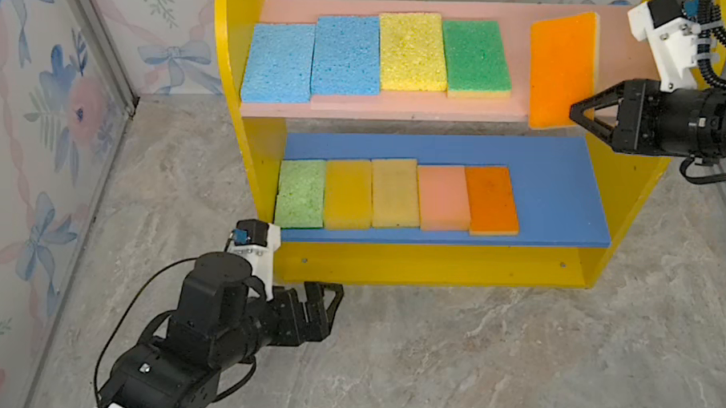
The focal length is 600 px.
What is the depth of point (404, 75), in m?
0.667
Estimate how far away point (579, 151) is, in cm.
96.2
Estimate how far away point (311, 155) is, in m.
0.951
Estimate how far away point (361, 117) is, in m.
0.653
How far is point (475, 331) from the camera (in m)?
0.924
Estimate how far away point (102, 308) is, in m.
0.942
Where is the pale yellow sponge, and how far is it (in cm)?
(394, 181), 89.8 cm
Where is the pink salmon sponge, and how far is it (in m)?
(445, 197), 0.870 m
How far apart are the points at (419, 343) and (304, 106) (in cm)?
44.6
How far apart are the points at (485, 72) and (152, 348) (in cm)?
44.5
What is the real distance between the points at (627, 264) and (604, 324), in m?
0.121
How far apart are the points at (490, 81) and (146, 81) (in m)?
0.846
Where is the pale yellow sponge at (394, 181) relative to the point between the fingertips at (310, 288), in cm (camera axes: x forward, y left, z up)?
12.1, -11.2, 13.5
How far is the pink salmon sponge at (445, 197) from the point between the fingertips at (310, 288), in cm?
23.6
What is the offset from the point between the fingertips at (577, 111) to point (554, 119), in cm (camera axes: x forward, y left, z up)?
0.5, 2.3, -0.8
